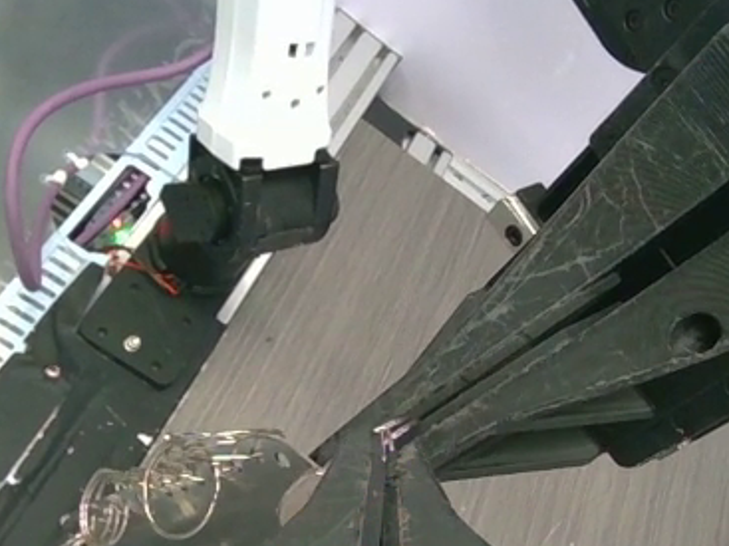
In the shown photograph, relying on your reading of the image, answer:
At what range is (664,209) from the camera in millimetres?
161

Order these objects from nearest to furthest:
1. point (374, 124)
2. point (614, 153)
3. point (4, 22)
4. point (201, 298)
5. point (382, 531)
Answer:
1. point (382, 531)
2. point (614, 153)
3. point (201, 298)
4. point (4, 22)
5. point (374, 124)

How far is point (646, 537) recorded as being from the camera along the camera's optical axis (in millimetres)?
692

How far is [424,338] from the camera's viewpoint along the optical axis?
68.1cm

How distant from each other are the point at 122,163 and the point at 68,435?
8.15 inches

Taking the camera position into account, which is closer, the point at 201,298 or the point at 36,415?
the point at 36,415

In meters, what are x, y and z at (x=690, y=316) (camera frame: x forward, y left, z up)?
(0.161, -0.062, -0.008)

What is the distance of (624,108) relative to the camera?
0.611ft

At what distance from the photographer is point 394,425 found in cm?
16.9

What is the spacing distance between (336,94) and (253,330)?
0.25 metres

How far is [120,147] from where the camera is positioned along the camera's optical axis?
25.02 inches

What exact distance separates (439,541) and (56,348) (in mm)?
488

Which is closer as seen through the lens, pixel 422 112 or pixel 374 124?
pixel 374 124

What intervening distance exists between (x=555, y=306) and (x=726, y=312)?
32mm

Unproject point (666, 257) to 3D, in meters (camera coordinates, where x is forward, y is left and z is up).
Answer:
(0.169, -0.060, 0.003)

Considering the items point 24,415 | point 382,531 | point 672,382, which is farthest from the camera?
point 24,415

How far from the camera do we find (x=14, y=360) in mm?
526

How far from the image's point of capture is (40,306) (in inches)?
21.71

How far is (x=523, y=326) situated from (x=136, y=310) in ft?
1.46

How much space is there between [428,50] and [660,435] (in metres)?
0.65

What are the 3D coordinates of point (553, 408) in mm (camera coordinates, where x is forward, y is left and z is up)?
(167, -37, -27)

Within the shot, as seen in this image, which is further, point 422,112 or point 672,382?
point 422,112

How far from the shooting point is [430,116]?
0.85 meters
